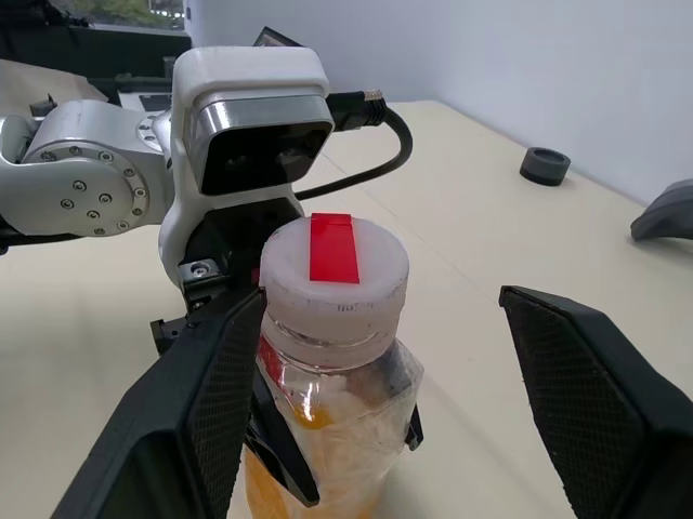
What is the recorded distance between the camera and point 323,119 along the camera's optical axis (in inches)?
4.86

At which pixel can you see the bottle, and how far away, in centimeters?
(326, 368), 12.1 centimeters

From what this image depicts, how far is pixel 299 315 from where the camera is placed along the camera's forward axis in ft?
0.360

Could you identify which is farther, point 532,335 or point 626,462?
point 532,335

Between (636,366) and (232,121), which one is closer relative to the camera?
(636,366)

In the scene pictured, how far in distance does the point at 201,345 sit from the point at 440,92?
0.841 meters

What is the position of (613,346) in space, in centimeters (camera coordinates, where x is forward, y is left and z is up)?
(7.0, -4.5, -1.5)

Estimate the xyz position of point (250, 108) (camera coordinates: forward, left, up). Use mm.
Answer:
(117, 25, 41)

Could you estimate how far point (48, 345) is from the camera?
27.5 cm

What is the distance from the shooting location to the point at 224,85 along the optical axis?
11.5 cm

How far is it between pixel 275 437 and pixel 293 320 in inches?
1.54

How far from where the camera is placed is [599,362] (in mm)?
67

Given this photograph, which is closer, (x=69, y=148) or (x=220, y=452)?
(x=220, y=452)

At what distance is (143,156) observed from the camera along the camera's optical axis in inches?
7.12

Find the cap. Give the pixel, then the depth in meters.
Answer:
(332, 277), 0.112 meters

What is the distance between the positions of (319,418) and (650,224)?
0.488 meters

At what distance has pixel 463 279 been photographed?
0.393m

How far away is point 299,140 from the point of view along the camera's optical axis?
0.422ft

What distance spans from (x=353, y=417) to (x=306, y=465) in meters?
0.021
